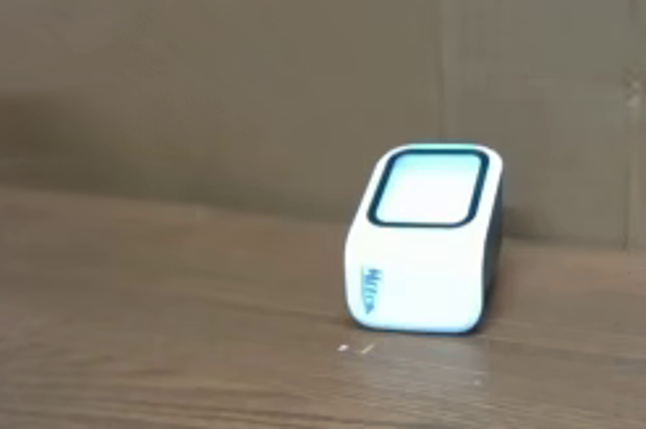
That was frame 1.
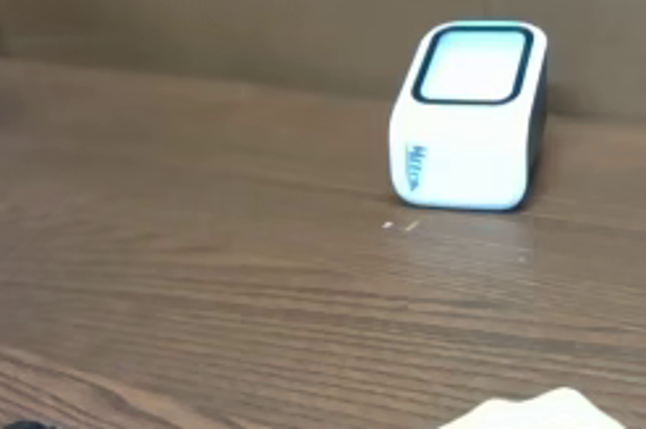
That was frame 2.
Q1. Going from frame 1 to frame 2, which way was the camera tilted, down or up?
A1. down

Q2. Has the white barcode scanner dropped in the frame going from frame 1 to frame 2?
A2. no

